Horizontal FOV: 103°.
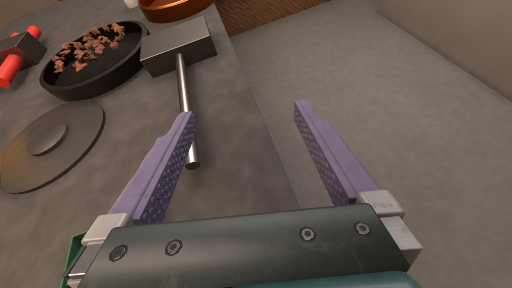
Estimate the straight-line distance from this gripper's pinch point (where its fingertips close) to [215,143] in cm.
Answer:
26.4

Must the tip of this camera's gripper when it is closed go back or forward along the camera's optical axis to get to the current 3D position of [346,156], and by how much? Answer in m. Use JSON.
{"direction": "back", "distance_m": 0.068}

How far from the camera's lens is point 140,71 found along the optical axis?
63.0cm

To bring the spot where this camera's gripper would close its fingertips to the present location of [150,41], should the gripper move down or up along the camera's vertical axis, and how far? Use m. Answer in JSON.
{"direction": "up", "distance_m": 0.274}

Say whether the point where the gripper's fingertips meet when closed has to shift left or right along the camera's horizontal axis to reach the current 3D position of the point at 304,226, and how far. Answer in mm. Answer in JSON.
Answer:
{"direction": "right", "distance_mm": 23}

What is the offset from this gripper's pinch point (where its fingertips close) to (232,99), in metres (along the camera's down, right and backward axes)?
(-0.081, -0.046, -0.313)

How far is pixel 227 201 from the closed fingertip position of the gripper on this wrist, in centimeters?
22.0

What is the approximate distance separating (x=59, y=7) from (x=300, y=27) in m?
1.797

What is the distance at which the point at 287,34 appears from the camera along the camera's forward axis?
1963mm

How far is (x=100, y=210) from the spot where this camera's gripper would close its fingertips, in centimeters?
39.0

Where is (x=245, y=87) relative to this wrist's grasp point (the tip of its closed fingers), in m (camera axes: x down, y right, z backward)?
(-0.113, -0.016, -0.327)

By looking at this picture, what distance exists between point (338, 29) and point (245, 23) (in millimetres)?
905

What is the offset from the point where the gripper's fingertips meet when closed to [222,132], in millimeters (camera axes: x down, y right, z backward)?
(-1, -61, -265)

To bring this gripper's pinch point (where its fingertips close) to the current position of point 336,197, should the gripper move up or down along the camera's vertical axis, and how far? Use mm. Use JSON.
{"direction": "down", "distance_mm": 47}

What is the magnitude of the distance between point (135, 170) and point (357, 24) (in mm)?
2137

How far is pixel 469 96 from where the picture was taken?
4.020ft

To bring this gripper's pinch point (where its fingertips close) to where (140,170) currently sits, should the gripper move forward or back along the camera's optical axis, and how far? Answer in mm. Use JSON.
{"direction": "back", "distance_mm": 64}

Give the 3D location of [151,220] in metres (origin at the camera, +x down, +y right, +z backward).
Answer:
(0.032, -0.044, -0.087)

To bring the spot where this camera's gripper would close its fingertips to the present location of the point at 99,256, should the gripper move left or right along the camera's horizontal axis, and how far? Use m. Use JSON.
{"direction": "left", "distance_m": 0.033}

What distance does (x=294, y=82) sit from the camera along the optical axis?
1.589 meters
